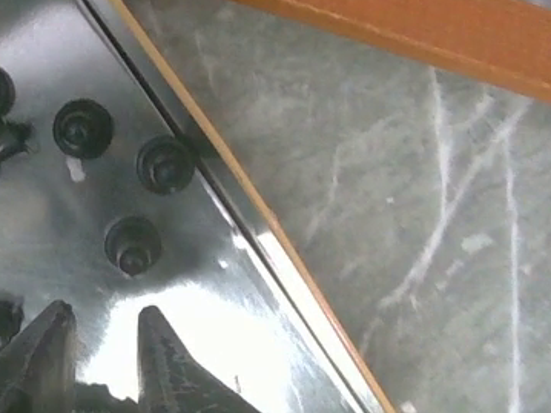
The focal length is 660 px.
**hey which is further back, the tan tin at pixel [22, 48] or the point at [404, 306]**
point at [404, 306]

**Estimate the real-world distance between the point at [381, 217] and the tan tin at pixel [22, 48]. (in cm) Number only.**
11.2

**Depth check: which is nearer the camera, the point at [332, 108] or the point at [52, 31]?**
point at [52, 31]

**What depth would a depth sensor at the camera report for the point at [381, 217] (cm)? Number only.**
20.4

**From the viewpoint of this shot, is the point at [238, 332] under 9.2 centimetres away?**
no

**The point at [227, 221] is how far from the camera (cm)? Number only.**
18.8

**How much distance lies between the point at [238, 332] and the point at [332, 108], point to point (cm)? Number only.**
6.9

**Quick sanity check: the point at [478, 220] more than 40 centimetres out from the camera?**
no

